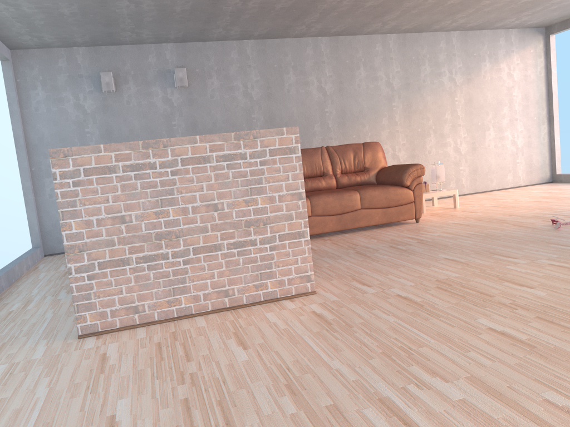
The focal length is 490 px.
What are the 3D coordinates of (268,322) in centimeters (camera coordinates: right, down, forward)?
(-9, 59, 268)

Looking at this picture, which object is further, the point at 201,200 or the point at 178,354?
the point at 201,200

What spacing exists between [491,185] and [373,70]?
2.64 meters

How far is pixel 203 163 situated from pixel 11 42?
13.1 feet

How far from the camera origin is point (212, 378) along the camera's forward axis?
2.05 meters

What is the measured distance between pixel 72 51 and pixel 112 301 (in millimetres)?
4299

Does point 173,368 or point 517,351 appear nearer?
point 517,351

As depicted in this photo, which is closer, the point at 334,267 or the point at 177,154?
the point at 177,154

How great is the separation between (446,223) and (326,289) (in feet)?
8.34

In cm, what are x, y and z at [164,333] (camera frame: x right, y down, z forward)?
(-65, 65, 268)

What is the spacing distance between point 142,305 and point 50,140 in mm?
3967

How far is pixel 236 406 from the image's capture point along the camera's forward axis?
1.80m

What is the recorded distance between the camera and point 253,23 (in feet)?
18.9

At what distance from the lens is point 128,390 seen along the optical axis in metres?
2.03

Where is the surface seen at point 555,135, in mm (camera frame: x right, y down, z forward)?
(4343, -1254, 7917)

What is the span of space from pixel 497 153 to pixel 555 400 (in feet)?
22.3

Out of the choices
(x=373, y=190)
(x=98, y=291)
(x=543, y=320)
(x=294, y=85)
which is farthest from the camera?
(x=294, y=85)

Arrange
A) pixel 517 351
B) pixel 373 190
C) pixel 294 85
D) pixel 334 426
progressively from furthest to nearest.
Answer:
pixel 294 85, pixel 373 190, pixel 517 351, pixel 334 426

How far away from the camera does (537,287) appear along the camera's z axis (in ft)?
9.12

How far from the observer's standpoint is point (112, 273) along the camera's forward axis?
2.78 meters

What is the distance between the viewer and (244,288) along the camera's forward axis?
300cm

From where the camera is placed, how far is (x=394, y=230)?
5.16m

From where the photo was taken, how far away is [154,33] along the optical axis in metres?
5.74
